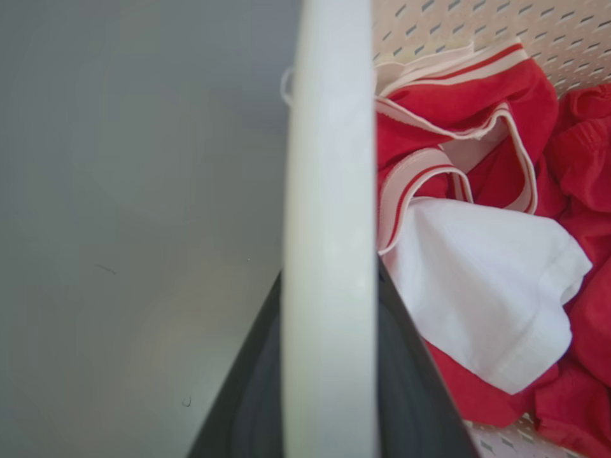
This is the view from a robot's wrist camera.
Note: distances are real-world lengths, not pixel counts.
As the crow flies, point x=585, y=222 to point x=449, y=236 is 8 cm.
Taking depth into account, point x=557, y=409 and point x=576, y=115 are 16 cm apart.
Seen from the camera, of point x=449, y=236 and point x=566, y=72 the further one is point x=566, y=72.
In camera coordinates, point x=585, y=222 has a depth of 14 cm.
